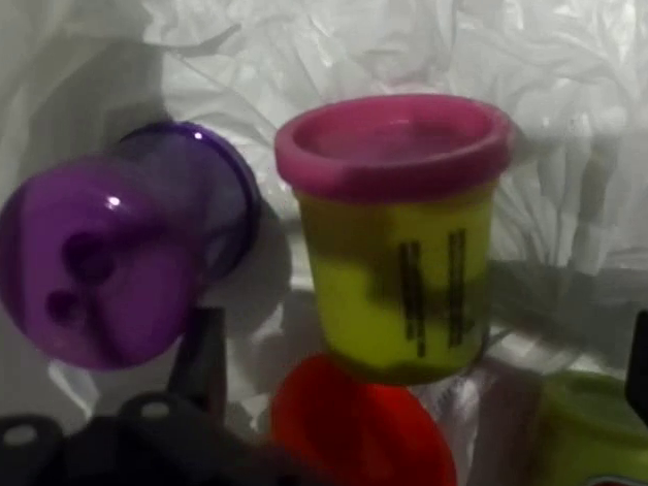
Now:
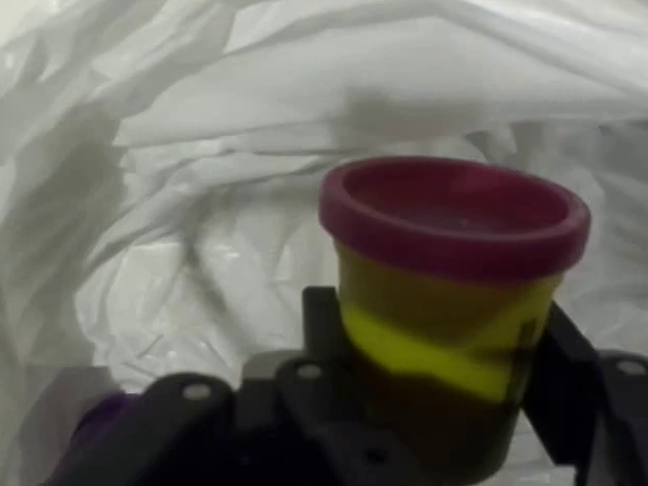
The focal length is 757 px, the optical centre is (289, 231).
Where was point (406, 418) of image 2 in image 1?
moved
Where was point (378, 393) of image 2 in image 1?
moved
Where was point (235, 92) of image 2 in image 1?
out of view
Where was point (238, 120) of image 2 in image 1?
out of view
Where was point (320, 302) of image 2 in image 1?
on the gripper
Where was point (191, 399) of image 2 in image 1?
on the gripper
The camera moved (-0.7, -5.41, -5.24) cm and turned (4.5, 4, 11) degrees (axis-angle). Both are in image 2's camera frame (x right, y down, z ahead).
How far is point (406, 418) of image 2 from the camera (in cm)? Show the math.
In image 1: it moved, so can't triangulate
Estimated depth ≈ 14.1 cm
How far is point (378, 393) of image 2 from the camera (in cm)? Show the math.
In image 1: it moved, so can't triangulate
Estimated depth ≈ 14.1 cm
